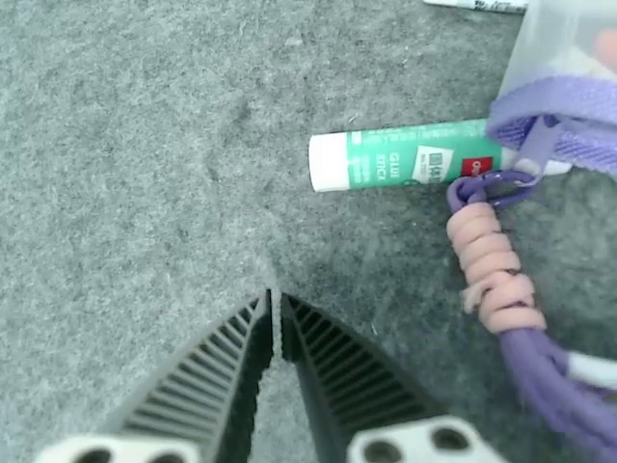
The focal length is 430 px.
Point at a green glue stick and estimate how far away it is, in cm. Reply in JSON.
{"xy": [405, 161], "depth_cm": 13.7}
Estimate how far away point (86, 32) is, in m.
0.203
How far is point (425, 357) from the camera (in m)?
0.141
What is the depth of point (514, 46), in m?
0.158
